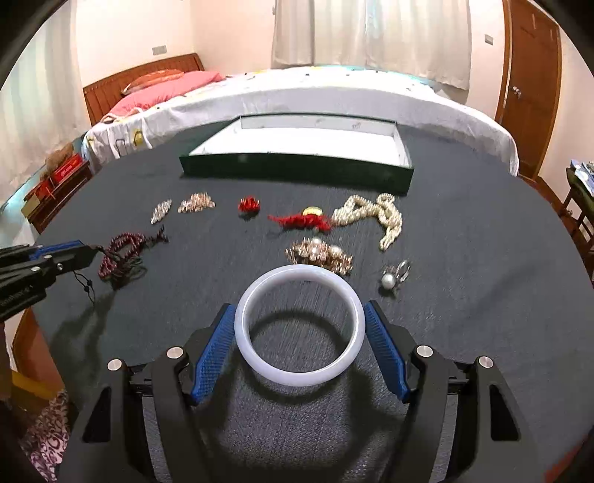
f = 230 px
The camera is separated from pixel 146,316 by 6 in.
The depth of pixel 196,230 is 9 in.
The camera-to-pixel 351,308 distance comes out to 5 in.
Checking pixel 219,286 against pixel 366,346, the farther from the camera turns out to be pixel 219,286.
